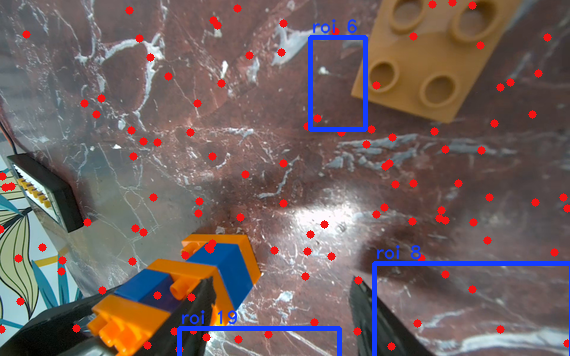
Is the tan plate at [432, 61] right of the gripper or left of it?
right
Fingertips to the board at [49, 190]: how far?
33.9 cm
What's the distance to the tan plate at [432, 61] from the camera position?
5.8 cm
